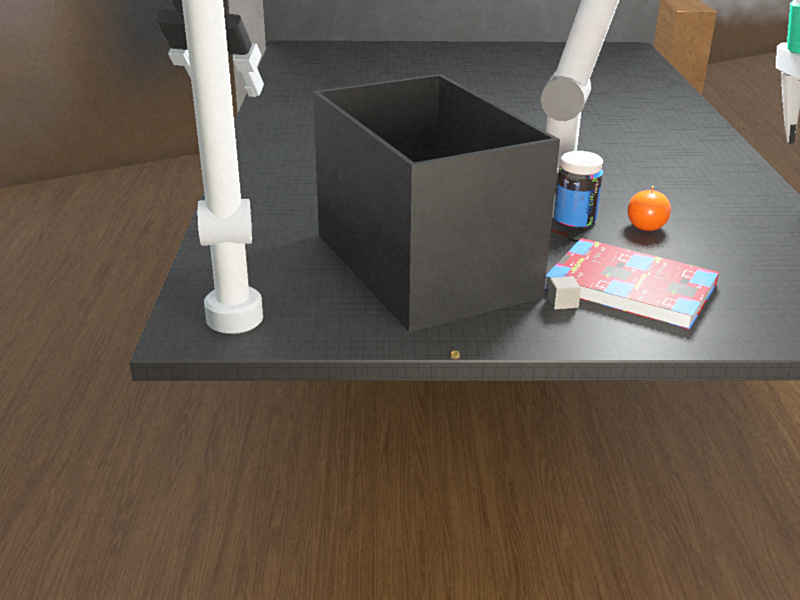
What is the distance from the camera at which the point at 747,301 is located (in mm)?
1193

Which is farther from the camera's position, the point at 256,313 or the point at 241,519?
the point at 241,519

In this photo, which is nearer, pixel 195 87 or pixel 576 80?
pixel 195 87

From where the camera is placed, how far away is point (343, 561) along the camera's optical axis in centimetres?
167.4

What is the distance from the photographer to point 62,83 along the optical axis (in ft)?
10.17

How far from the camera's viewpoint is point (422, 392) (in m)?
2.13

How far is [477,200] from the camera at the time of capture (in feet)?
3.52

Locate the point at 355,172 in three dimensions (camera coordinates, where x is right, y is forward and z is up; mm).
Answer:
(-57, 1165, 164)

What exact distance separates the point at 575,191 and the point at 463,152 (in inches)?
7.26

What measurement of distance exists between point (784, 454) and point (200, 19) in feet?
5.20

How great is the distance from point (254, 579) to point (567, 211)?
86.5 cm

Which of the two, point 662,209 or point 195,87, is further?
point 662,209

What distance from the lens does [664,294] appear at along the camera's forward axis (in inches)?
45.92

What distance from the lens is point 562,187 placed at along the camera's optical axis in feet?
4.46

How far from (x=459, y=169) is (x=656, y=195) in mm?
440

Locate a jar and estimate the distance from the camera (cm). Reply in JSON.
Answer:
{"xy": [578, 189], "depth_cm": 134.3}

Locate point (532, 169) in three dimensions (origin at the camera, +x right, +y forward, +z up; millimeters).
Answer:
(160, 1089, 157)

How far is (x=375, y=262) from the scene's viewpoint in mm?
1170
